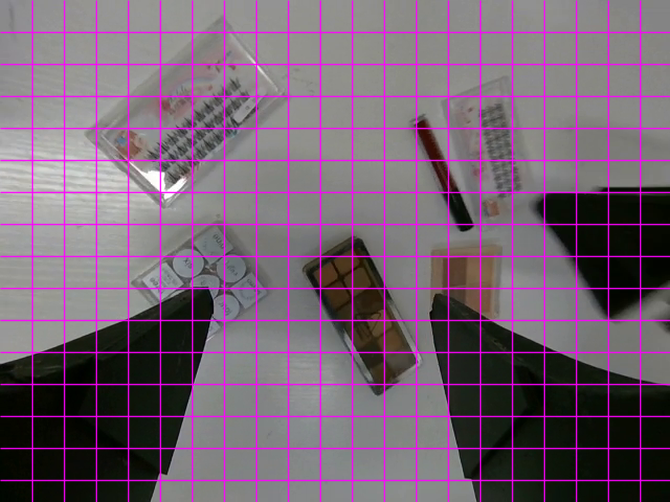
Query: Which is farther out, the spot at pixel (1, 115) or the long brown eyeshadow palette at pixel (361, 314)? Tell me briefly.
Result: Looks like the long brown eyeshadow palette at pixel (361, 314).
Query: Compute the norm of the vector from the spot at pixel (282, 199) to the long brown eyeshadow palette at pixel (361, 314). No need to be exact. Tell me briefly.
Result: roughly 113 mm
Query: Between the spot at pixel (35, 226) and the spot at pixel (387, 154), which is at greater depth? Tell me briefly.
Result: It would be the spot at pixel (387, 154).
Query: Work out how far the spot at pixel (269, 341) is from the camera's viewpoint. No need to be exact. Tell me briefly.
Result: The camera is 318 mm from the spot at pixel (269, 341).
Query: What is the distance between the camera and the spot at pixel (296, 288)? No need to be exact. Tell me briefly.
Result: It's about 319 mm away.
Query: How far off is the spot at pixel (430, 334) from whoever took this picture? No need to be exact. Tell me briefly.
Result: Looks like 365 mm.
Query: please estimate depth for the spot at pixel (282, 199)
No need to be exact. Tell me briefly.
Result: Close to 305 mm.
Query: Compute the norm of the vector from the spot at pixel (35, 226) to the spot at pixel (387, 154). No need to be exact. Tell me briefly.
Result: It's about 250 mm.
